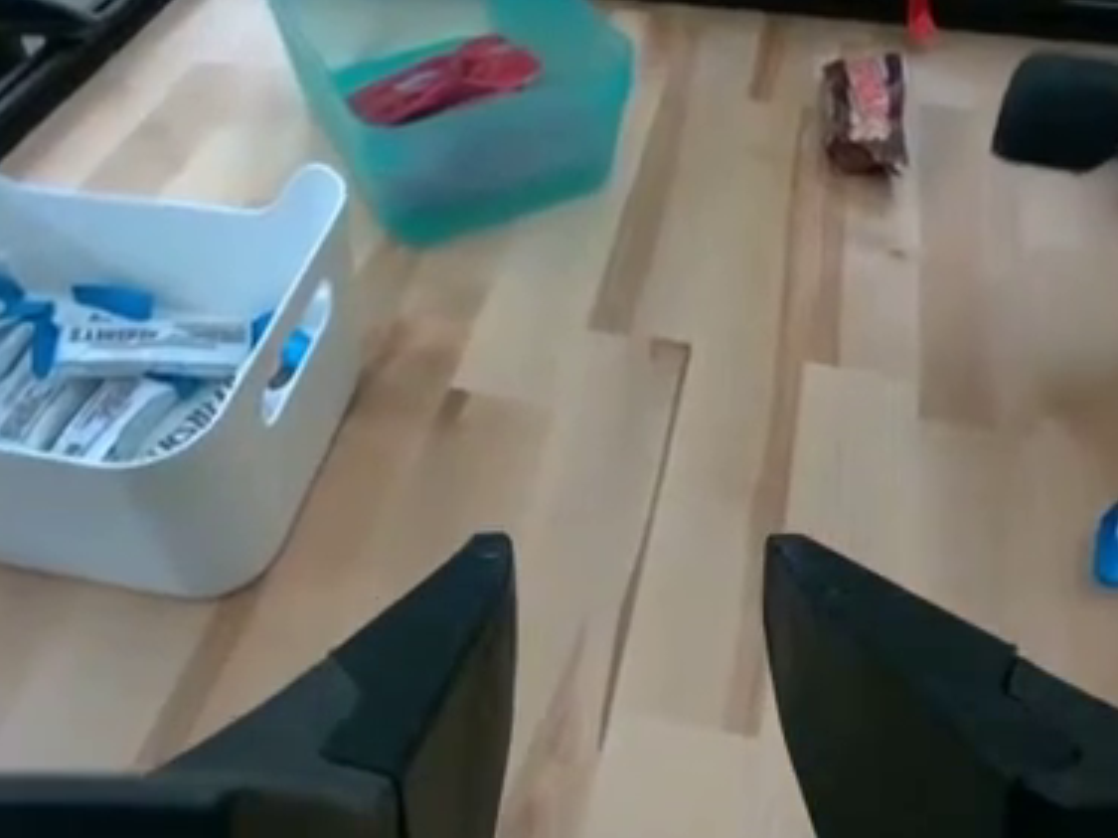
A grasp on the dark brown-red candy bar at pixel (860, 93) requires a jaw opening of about 3.8 cm.
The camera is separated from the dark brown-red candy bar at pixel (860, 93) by 46.5 cm.
